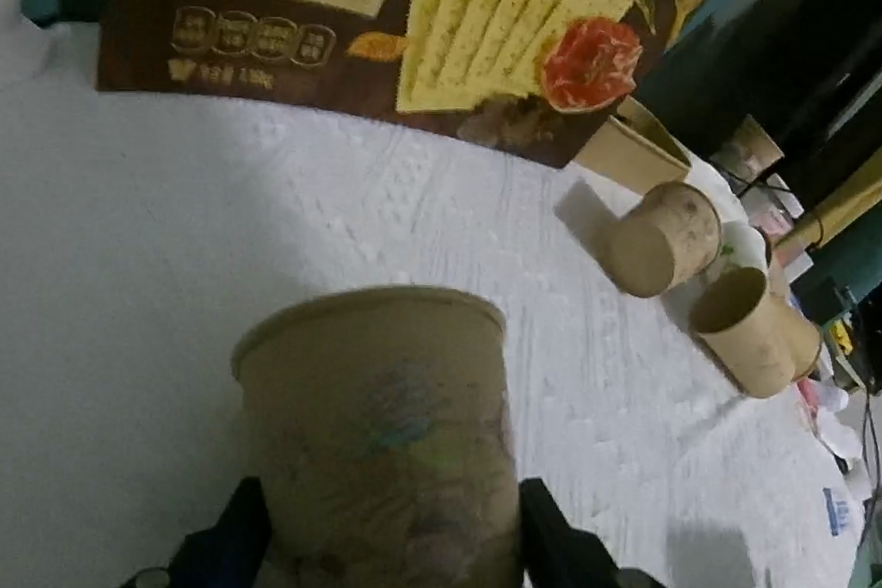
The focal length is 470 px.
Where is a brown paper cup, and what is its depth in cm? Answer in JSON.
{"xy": [375, 397], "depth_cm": 8.7}
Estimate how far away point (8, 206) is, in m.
0.13
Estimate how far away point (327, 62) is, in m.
0.21
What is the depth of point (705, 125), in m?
0.84
